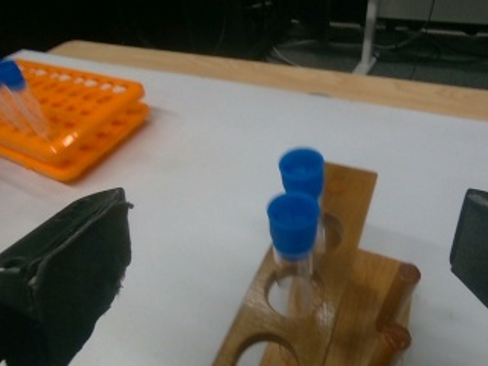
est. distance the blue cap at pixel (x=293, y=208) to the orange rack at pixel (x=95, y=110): 11.2 inches
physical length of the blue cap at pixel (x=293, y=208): 0.9 inches
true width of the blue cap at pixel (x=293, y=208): 0.5 inches
